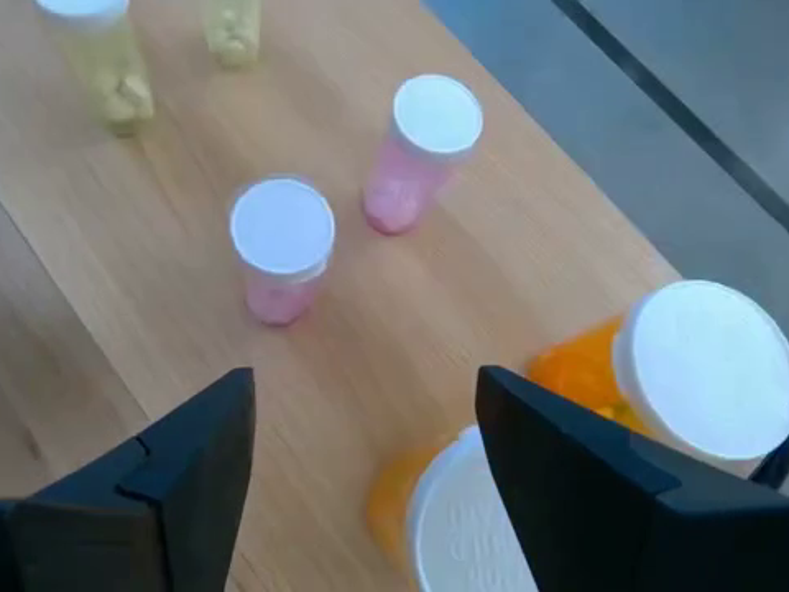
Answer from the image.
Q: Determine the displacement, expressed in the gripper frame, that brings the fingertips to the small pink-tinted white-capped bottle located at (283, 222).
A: 0.8 inches left, then 1.0 inches up, then 1.4 inches forward.
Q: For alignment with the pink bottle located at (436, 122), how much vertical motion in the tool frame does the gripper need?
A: 1.9 inches up.
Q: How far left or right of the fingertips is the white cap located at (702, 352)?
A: 3.3 inches right.
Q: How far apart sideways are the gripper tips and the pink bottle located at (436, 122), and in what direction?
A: 0.8 inches right.
